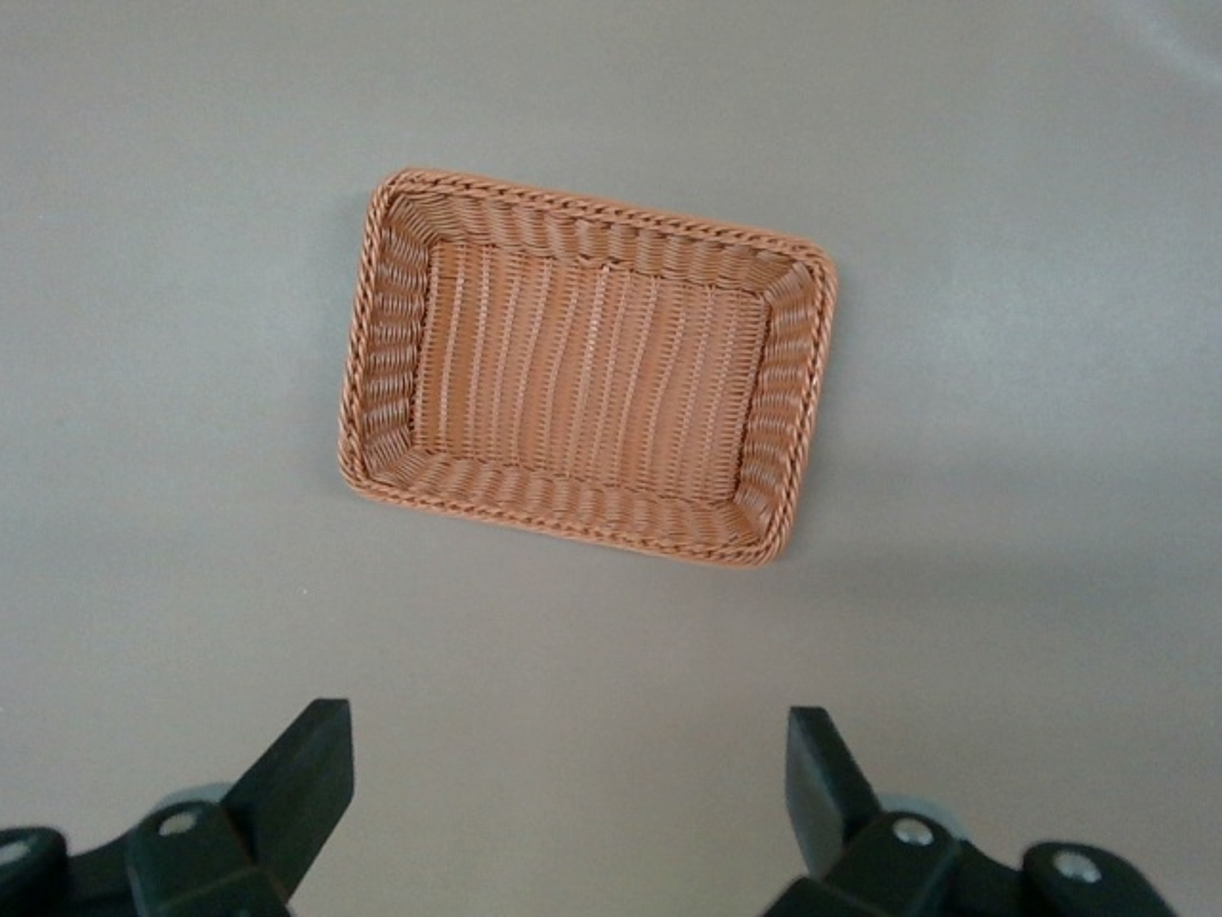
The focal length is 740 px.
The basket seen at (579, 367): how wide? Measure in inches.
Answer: 9.7
